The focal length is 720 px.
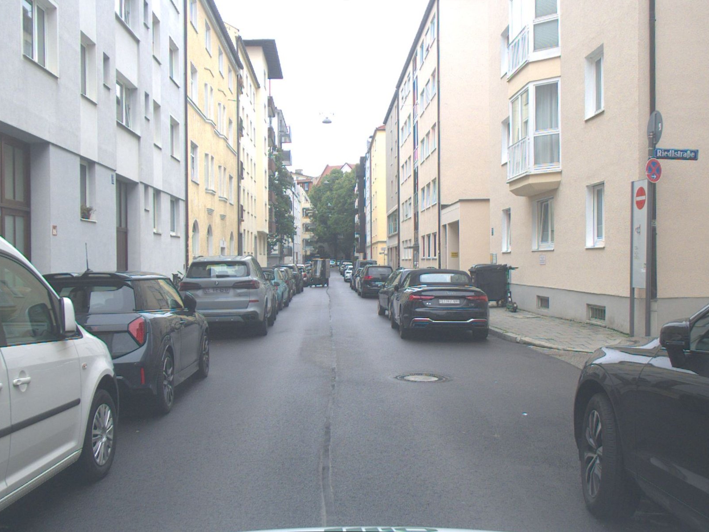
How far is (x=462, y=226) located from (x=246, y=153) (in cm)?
2454

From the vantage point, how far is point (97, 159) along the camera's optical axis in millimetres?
17551

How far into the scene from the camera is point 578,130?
16933mm

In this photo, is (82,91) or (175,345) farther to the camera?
(82,91)

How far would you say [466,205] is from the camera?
31156 mm

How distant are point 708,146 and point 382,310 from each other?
455 inches

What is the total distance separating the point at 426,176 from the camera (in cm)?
4170

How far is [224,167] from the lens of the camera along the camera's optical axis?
39.2 metres

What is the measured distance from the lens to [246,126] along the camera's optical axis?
170 ft

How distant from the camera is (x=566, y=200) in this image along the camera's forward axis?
17729 mm

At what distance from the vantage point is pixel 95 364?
4.96m

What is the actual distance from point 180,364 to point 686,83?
36.7 feet

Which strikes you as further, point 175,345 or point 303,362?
point 303,362

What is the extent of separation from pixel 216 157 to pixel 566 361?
28.8 metres

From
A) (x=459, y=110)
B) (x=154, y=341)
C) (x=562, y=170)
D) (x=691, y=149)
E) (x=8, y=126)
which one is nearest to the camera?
(x=154, y=341)

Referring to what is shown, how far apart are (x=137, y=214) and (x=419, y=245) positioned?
83.6 ft

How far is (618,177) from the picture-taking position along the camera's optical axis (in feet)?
48.4

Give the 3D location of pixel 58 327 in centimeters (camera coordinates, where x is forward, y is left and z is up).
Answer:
(447, 186, -37)

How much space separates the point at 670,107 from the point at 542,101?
17.9 feet

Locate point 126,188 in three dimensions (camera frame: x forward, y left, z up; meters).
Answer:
(21.74, 6.95, 2.26)

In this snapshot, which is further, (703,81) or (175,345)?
(703,81)

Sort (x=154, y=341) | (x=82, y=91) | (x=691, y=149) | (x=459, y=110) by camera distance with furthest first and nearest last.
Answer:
(x=459, y=110)
(x=82, y=91)
(x=691, y=149)
(x=154, y=341)

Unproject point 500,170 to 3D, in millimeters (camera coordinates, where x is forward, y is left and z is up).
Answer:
(24383, -4944, 3078)
